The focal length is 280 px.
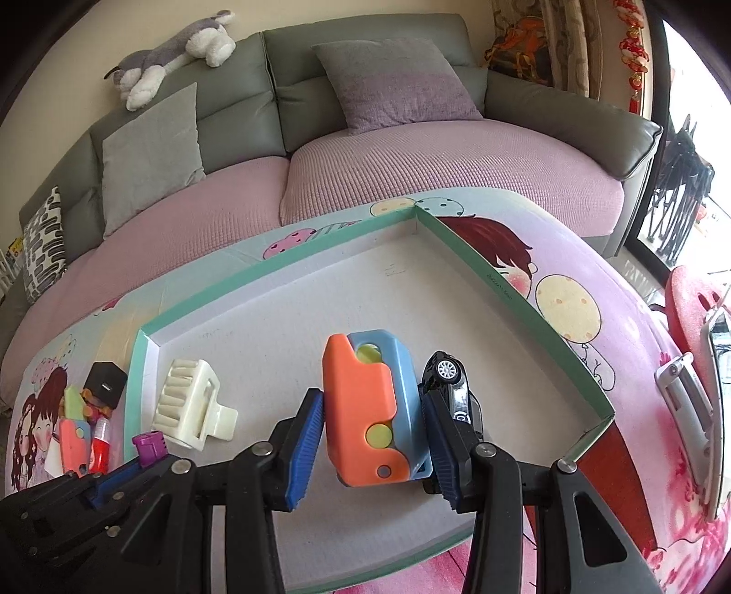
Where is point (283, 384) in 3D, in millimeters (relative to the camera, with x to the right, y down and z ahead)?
(-59, 42, 180)

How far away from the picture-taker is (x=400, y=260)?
238mm

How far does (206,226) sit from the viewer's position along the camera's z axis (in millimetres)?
400

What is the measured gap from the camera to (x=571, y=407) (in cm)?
13.5

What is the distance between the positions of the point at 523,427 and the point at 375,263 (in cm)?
17.3

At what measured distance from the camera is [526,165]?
0.405m

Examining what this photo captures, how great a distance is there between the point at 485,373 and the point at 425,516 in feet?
0.304

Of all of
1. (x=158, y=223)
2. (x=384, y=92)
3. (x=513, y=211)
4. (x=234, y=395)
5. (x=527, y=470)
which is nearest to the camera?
(x=527, y=470)

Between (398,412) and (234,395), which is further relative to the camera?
(234,395)

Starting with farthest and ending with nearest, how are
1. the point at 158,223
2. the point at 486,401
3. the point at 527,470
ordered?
the point at 158,223 > the point at 486,401 > the point at 527,470

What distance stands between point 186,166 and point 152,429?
77.5 cm

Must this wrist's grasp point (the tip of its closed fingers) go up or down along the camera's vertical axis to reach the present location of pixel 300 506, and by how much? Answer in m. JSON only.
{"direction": "down", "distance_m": 0.066}

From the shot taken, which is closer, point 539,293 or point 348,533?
point 348,533

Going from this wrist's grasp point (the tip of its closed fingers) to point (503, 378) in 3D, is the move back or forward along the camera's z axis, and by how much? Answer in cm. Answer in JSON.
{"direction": "forward", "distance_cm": 3.0}

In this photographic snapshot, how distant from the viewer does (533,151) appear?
444 mm

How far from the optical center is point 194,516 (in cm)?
5.0

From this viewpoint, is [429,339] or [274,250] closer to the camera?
[429,339]

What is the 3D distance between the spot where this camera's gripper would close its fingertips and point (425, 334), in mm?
75

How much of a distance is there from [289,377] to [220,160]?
819 millimetres

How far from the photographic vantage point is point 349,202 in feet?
1.259

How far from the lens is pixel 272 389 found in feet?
0.586

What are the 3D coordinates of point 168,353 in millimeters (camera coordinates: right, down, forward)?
(-189, 28, 213)

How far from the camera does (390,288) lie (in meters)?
0.219

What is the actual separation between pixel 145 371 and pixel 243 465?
0.664ft

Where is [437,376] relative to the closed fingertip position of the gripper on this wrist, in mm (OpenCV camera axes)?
(31, -11, 2)

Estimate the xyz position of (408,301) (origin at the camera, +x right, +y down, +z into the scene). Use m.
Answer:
(0.028, -0.016, 0.208)

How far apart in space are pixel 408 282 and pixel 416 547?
0.606ft
